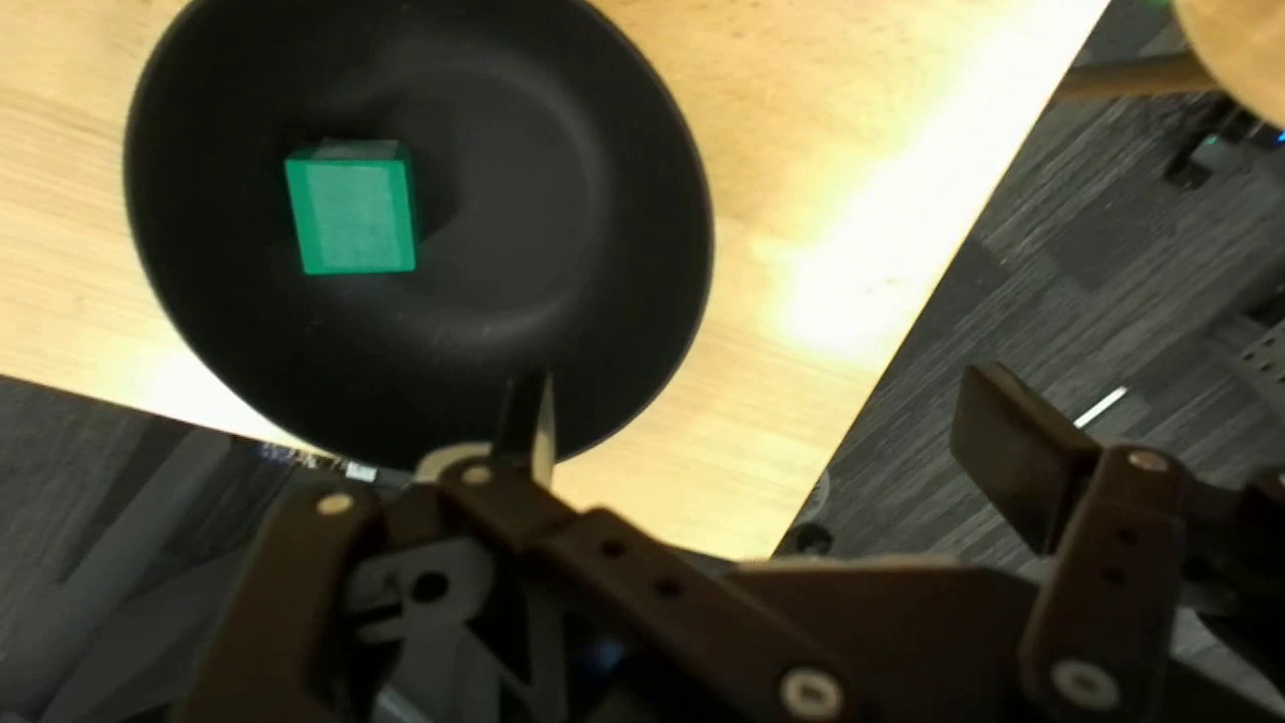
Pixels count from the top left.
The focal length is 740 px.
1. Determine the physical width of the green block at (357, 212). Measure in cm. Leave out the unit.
3.9
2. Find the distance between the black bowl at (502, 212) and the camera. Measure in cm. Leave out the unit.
28.2
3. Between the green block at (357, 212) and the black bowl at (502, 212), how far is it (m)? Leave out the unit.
0.054
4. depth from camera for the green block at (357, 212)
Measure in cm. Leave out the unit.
25.0
